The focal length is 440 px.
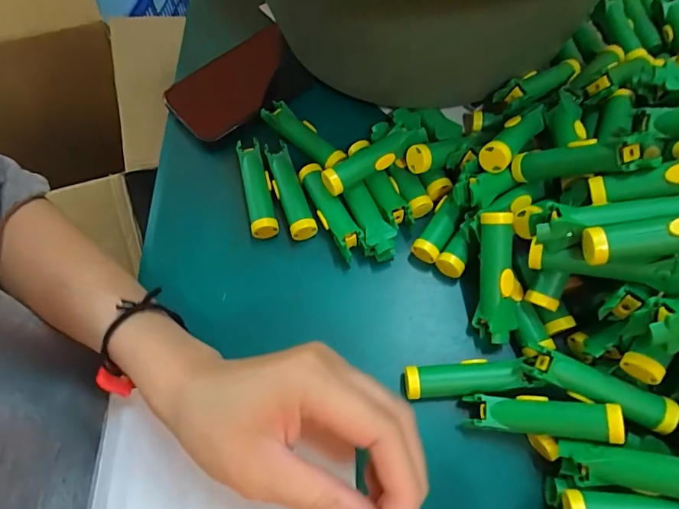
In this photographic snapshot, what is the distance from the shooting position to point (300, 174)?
333 mm

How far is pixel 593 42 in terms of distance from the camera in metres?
0.375

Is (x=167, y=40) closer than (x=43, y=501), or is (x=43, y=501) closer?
(x=43, y=501)

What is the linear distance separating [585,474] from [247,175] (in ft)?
0.936

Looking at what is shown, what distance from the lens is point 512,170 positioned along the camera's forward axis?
0.295m

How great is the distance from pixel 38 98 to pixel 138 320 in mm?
908

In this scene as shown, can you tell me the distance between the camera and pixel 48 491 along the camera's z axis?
0.274 metres

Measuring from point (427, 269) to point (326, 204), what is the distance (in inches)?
3.43

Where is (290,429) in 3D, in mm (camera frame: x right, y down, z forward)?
(-21, 77, 194)

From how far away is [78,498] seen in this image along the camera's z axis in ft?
0.957

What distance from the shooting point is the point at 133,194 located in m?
0.632

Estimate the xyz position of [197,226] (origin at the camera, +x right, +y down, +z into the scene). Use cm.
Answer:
(-11.2, -2.2, 34.7)

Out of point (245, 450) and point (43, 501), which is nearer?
point (245, 450)

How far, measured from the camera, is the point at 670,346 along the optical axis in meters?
0.212

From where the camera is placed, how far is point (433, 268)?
31.5 cm

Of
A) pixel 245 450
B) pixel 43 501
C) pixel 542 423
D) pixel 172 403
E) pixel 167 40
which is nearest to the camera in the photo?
pixel 245 450

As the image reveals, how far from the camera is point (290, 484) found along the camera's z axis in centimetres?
18.6

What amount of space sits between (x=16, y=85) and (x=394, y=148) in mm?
925

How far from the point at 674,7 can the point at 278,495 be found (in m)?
0.469

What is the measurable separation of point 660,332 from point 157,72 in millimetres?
1020

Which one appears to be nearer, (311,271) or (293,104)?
(311,271)

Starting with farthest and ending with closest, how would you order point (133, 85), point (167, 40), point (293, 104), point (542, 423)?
point (133, 85) → point (167, 40) → point (293, 104) → point (542, 423)

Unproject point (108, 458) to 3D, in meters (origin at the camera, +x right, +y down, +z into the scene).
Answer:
(-0.143, 0.127, 0.272)
